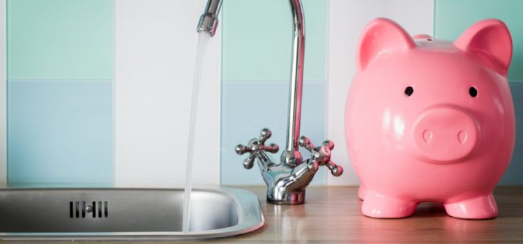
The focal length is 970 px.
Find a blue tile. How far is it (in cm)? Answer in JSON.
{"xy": [61, 132], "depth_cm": 124.9}
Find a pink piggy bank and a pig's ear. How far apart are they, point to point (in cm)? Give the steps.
Pink piggy bank: pixel (430, 120), depth ≈ 98.2 cm
Pig's ear: pixel (488, 44), depth ≈ 103.6 cm
Difference across the image ≈ 10.8 cm
Depth difference = 103.6 − 98.2 = 5.4 cm
Distance = √(difference across the image² + depth difference²) = √(10.8² + 5.4²) = 12.1 cm
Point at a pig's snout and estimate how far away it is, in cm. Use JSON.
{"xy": [444, 134], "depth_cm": 98.0}
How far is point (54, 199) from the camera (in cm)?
118.6
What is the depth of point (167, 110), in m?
1.25
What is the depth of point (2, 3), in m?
1.24
